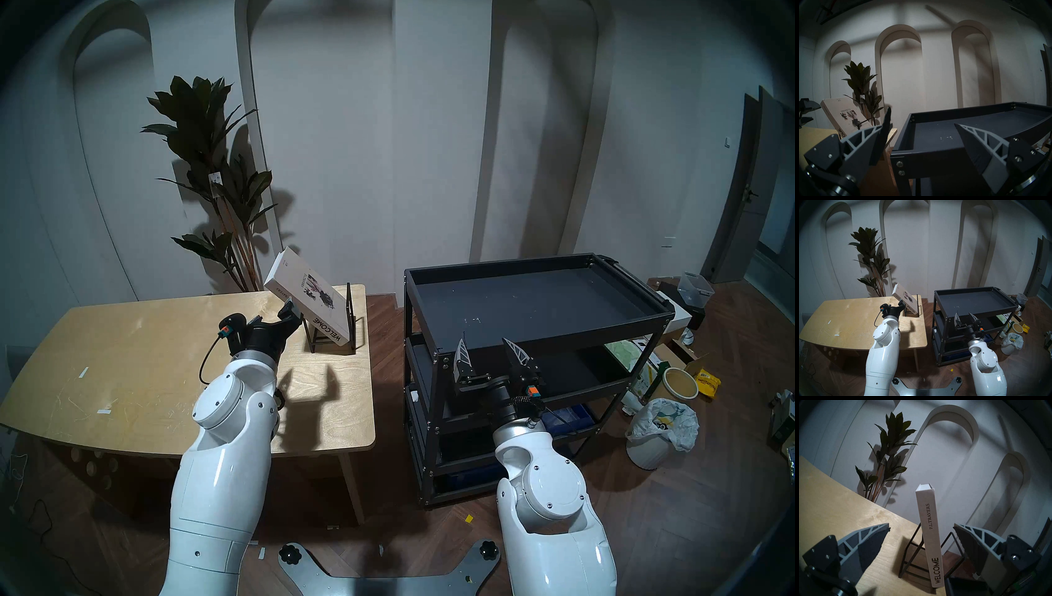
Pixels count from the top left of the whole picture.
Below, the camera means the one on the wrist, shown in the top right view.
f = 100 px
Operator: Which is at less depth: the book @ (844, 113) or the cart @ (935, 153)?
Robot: cart
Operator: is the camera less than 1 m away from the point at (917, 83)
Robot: No.
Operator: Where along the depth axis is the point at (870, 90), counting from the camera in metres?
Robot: 1.55
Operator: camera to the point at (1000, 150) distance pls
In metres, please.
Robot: 0.06
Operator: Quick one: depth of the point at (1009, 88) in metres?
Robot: 1.47
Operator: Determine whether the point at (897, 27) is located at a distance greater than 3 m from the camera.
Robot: No.
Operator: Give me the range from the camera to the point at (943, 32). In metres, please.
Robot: 1.49
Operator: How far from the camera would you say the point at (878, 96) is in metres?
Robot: 1.47
